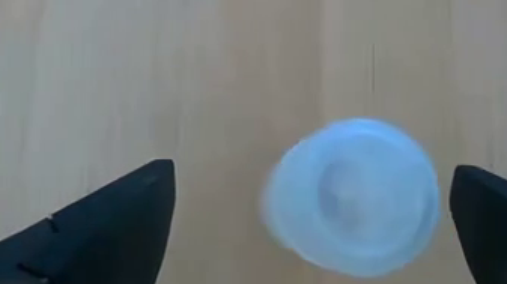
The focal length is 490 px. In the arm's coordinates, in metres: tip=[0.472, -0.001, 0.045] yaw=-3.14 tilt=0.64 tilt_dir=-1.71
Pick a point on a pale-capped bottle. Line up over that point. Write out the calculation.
Pale-capped bottle: at (352, 197)
Going straight down, the gripper lands at: (315, 186)
Gap right in the picture ≈ 0.005 m
Gap up in the picture ≈ -0.004 m
Picture right, in the arm's axes = (cos(yaw), sin(yaw)) = (cos(-3.14), sin(-3.14)) = (-1.000, -0.002)
Picture up, in the arm's axes = (-sin(yaw), cos(yaw)) = (0.002, -1.000)
Move = gap right × picture right + gap up × picture up = 0.005 × (-1.000, -0.002) + (-0.004) × (0.002, -1.000) = (-0.005, 0.004) m
Target = tip + move = (0.472, -0.001) + (-0.005, 0.004) = (0.467, 0.003) m
Length of the move = √((-0.005)² + 0.004²) = 0.006 m
Lined up before the move (within 0.02 m)? 0.006 < 0.02, so yes
